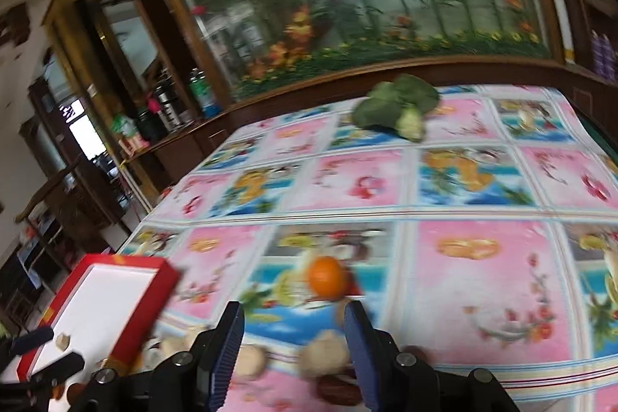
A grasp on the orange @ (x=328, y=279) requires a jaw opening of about 0.029 m.
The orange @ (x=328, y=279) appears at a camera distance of 0.180 m.
